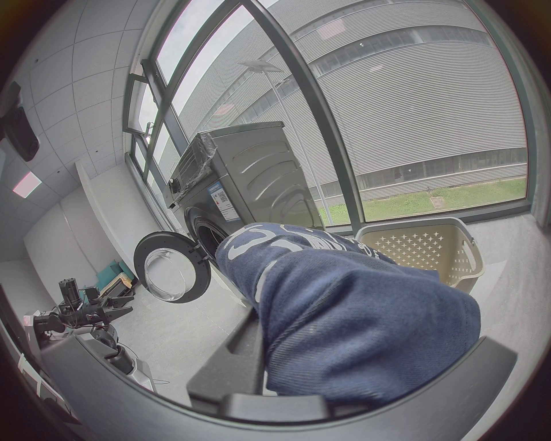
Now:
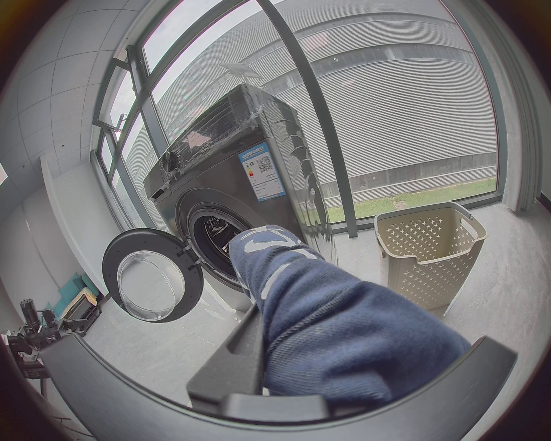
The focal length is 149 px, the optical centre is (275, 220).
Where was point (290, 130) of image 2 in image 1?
[261, 153]
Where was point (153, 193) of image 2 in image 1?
[169, 204]
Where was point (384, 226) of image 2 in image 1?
[372, 239]
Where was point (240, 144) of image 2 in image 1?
[206, 181]
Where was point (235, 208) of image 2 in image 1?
[217, 223]
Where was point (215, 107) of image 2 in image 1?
[187, 152]
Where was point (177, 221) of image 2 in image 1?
[188, 227]
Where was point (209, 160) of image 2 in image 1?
[193, 189]
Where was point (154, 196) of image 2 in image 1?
[170, 207]
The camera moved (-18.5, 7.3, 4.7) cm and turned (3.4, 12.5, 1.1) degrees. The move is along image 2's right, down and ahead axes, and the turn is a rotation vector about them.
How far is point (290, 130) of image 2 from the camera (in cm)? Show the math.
In image 1: (261, 153)
Lens distortion: too large to triangulate
Depth by eye ≈ 37.2 cm
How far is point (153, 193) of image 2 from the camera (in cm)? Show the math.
In image 1: (169, 204)
Lens distortion: too large to triangulate
Depth by eye ≈ 46.4 cm
